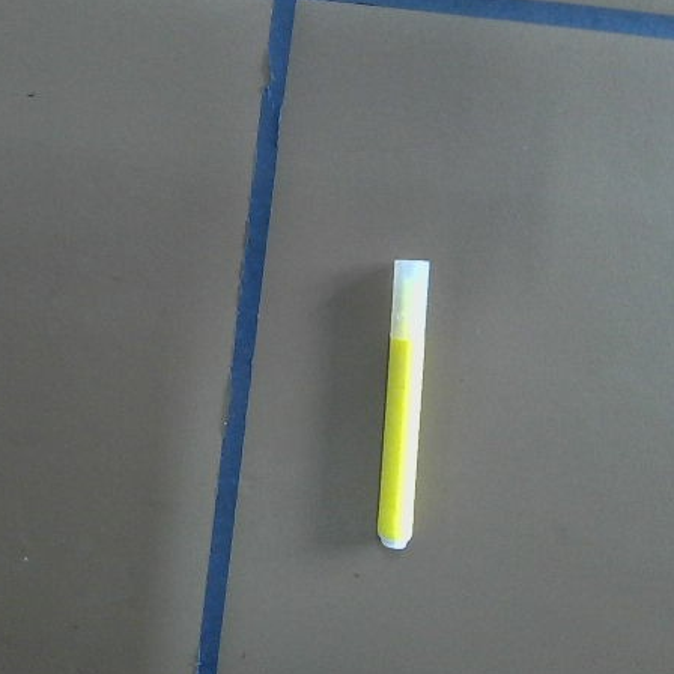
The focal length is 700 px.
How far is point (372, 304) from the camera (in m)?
0.32
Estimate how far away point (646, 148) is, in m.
0.31
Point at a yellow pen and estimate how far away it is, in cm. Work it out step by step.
Location: (411, 274)
Opposite edges: (393, 548), (412, 260)
Span in the image = sqrt((412 - 393)^2 + (548 - 260)^2) = 289 px
True span: about 13.3 cm
Distance from the camera = focal length * true span / span in the image = 700 * 13.3 / 289 = 32.2 cm
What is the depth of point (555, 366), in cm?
32.1
